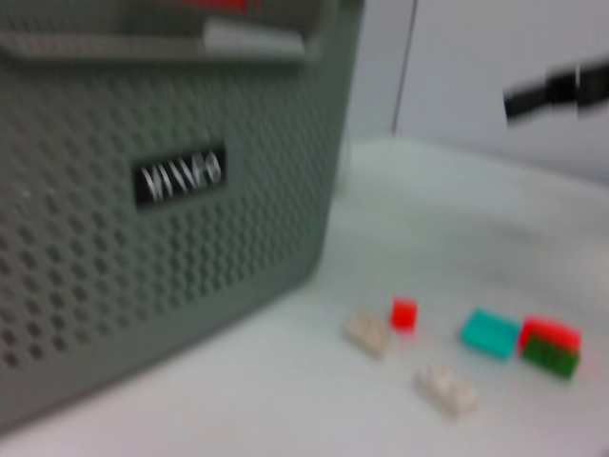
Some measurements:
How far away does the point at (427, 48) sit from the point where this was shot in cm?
91.2 centimeters
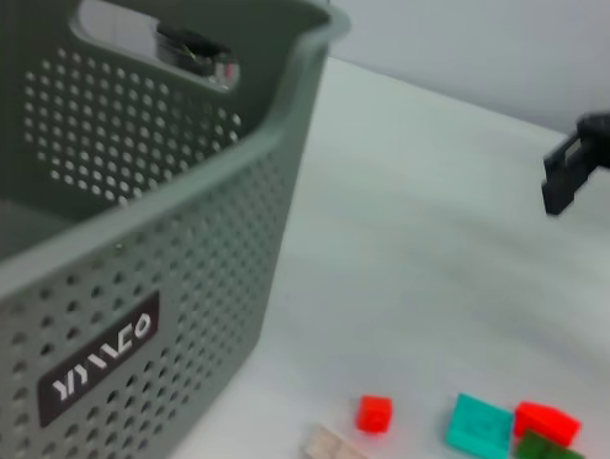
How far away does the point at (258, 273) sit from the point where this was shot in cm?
37.0 centimeters
